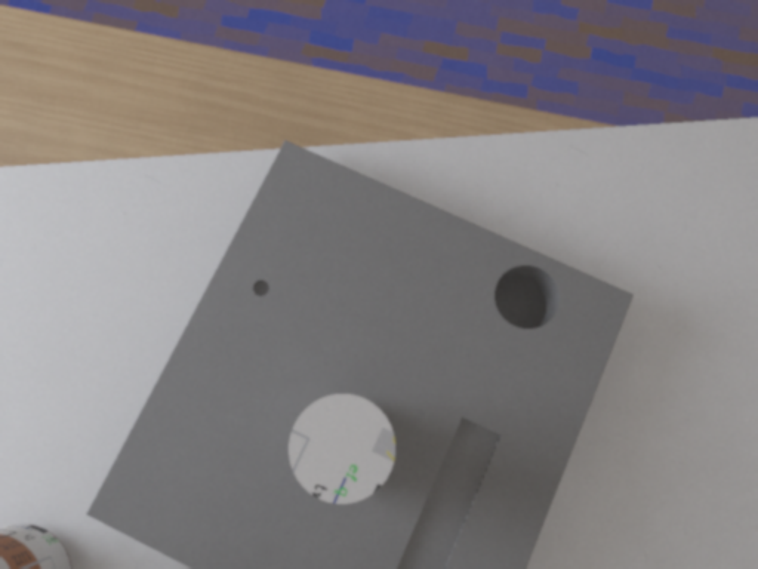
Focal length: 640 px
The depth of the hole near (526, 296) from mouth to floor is 0.024 meters.
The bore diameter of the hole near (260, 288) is 0.008 meters.
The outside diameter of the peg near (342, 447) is 0.038 meters.
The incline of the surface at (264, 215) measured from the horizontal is 0 deg.
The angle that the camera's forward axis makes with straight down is 12 deg.
